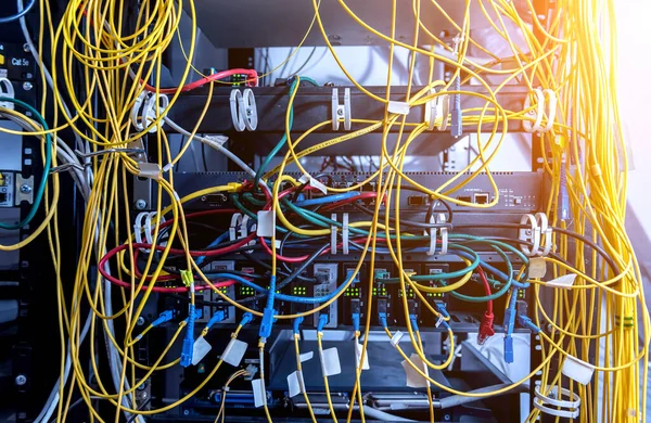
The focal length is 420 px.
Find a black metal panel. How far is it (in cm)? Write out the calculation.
Location: (318, 109)
Edges: (168, 112), (523, 102)
Size in the image = sqrt((523 - 168)^2 + (112 - 102)^2) = 355 px
Actual size: about 39.2 cm
Depth = focal length * actual size / size in the image = 420 * 39.2 / 355 = 46.4 cm
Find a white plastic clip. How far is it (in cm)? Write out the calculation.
Location: (558, 402)
Edges: (534, 398), (578, 407)
Size in the image = sqrt((578 - 534)^2 + (407 - 398)^2) = 45 px
Actual size: about 4.9 cm
Depth = focal length * actual size / size in the image = 420 * 4.9 / 45 = 45.7 cm
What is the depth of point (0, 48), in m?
0.47
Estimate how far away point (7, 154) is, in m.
0.62
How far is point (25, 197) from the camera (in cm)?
47.9
